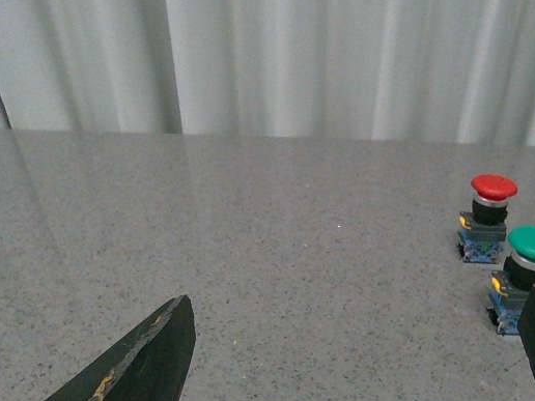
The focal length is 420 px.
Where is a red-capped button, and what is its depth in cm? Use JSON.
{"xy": [494, 187], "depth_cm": 34.9}
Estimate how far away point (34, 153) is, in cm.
61.7
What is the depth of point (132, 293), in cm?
33.6
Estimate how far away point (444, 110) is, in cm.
67.0
